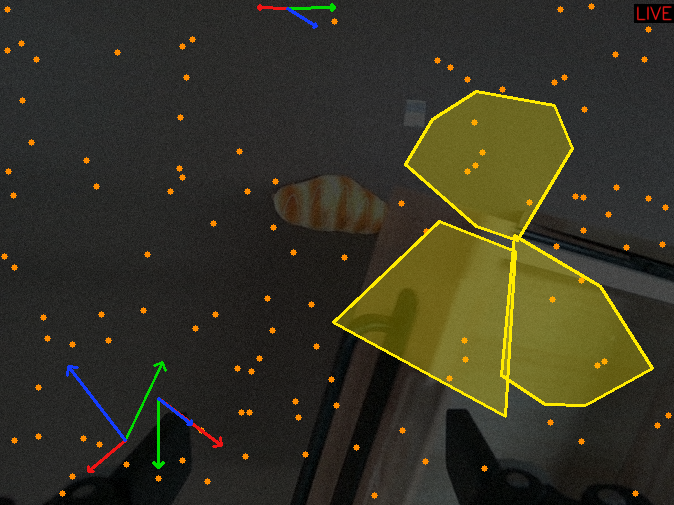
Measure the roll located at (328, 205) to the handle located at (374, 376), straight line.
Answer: 0.240 m
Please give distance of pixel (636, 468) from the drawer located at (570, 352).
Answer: 0.143 m
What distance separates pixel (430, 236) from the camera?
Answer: 0.254 m
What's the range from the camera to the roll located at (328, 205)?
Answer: 0.467 m
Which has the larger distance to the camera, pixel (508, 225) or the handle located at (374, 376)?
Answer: the handle located at (374, 376)
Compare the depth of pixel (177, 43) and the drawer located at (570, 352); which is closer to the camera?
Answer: the drawer located at (570, 352)
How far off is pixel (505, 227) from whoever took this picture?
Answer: 0.209 m
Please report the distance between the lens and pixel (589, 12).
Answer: 0.511 m
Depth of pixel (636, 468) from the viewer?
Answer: 0.390 m
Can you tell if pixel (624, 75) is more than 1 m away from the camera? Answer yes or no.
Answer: no
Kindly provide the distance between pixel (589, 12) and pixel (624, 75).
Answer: 0.092 m
